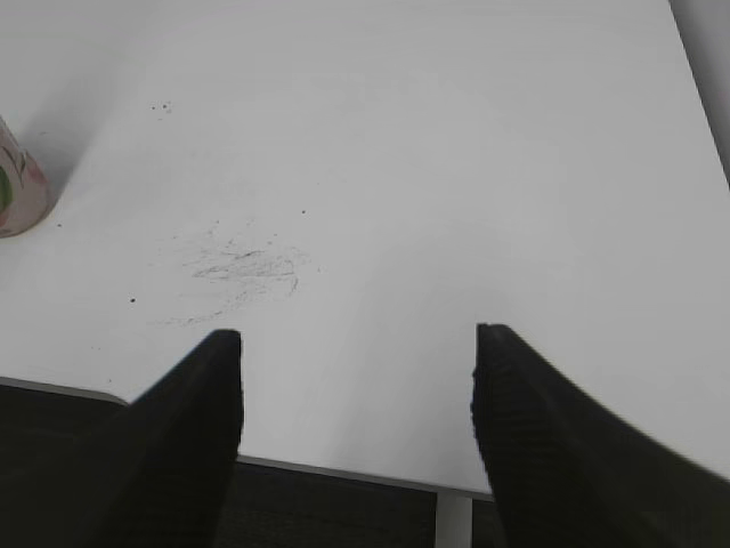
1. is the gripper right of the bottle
Yes.
